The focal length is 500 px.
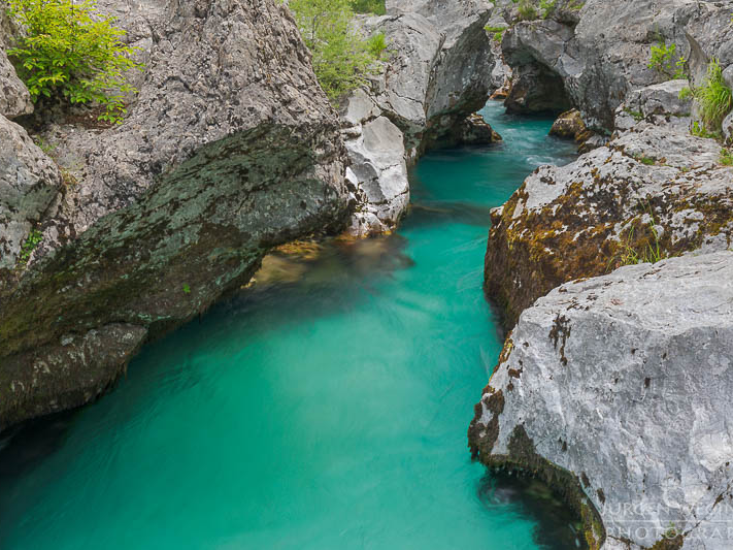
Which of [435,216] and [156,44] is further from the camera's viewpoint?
[435,216]

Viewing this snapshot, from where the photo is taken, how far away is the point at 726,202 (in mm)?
3994

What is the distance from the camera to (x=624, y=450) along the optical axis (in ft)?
9.89

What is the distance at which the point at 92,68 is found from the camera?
4.49 m

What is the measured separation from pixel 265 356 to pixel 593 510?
396 centimetres

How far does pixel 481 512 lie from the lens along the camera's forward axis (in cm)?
401

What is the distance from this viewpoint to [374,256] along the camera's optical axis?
28.9 feet

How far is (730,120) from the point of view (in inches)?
203

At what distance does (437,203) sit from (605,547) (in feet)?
31.5

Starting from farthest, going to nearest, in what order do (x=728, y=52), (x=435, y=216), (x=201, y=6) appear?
(x=435, y=216) > (x=728, y=52) > (x=201, y=6)

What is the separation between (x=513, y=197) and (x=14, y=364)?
570 centimetres

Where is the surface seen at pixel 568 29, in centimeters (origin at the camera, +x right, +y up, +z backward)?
(697, 847, -1717)

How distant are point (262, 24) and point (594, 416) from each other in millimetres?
4351

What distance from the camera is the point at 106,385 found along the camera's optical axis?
5.39m

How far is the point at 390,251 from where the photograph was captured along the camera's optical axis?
9.07m

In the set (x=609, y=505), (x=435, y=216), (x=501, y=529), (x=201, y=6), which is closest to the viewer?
(x=609, y=505)

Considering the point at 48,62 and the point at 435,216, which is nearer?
the point at 48,62

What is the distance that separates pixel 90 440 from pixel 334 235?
545 centimetres

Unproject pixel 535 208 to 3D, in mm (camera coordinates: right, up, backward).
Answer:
(1960, 765, -5771)

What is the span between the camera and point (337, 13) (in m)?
9.42

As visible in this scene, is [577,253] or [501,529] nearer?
[501,529]

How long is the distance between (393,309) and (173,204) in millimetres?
3552

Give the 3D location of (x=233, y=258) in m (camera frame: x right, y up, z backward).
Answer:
(-1.56, 0.19, -5.90)
